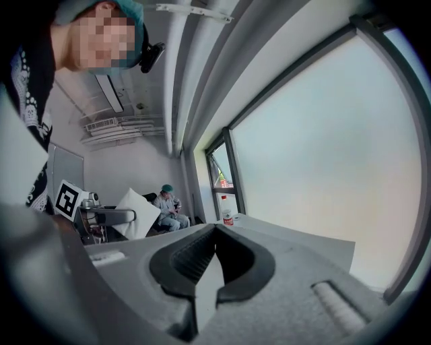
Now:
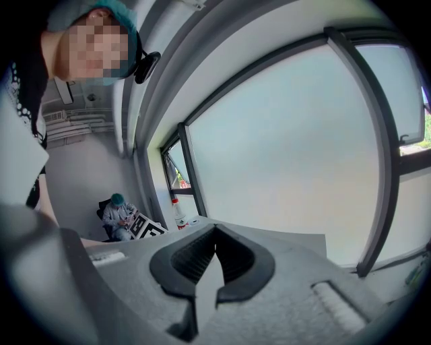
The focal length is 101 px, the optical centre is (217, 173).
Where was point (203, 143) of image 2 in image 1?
[246, 146]
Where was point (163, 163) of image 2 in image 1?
[207, 163]
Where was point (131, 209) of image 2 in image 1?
[177, 202]
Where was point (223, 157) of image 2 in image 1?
[266, 159]
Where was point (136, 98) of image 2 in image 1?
[184, 107]
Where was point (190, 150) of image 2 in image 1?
[234, 152]
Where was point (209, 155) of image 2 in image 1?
[252, 158]
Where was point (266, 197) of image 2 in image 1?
[306, 201]
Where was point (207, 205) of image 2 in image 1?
[246, 204]
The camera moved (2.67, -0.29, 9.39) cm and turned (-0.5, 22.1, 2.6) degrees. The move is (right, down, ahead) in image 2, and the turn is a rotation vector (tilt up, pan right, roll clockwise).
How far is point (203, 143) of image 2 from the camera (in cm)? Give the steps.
In image 1: (246, 146)
Lens distortion: small
Corrected for the turn = (246, 146) rotated by (0.5, -22.1, -2.6) degrees = (205, 146)
Disparity in y = 146 − 143 = 3 px, too small to triangulate
Estimated depth ≈ 110.6 cm
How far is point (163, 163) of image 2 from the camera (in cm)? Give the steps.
In image 1: (207, 163)
Lens distortion: small
Corrected for the turn = (207, 163) rotated by (0.5, -22.1, -2.6) degrees = (163, 162)
Disparity in y = 162 − 163 = -1 px, too small to triangulate
Estimated depth ≈ 179.5 cm
